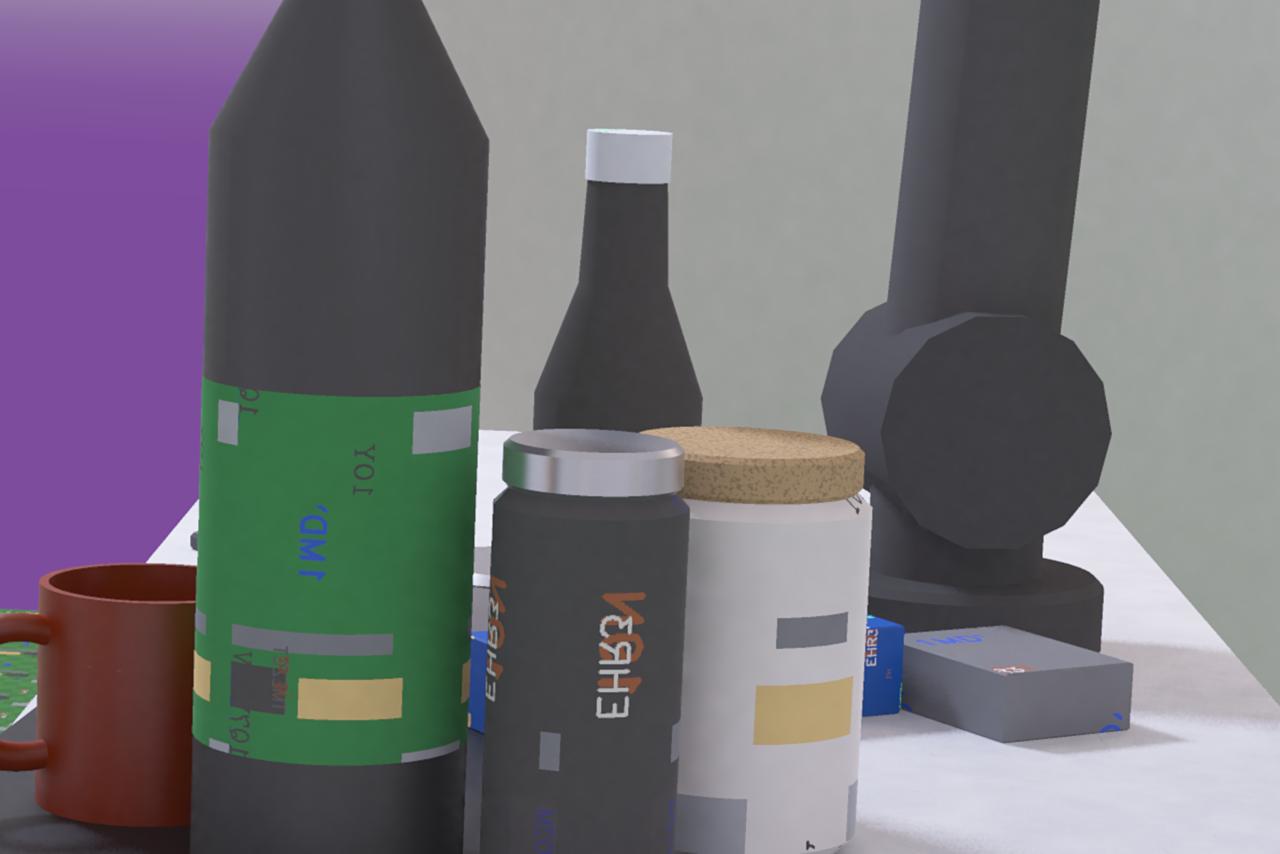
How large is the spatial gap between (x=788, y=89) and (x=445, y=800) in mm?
4510

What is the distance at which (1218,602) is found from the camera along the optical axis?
192.52 inches

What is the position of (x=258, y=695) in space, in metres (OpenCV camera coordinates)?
(-0.118, 0.083, 1.072)

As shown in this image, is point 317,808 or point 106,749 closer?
point 317,808

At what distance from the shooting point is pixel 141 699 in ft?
3.736

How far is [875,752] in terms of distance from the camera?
130.6 cm

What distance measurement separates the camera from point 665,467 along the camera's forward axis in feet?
3.479

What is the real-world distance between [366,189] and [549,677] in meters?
0.159

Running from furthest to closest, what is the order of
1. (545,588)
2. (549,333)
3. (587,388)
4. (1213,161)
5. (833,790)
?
(549,333), (1213,161), (587,388), (833,790), (545,588)

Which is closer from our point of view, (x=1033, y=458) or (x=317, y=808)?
(x=317, y=808)

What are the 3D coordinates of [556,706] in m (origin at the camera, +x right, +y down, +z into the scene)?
(-0.026, 0.085, 1.058)

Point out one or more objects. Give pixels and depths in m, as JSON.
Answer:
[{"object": "jar", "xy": [771, 640], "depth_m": 1.108}]

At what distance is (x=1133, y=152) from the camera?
16.318ft

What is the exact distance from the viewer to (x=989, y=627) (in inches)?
55.93

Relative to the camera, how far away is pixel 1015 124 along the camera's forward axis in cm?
144.9

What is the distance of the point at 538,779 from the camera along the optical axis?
3.485 feet

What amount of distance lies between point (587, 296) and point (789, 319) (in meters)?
4.370

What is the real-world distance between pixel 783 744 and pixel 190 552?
2.031 ft
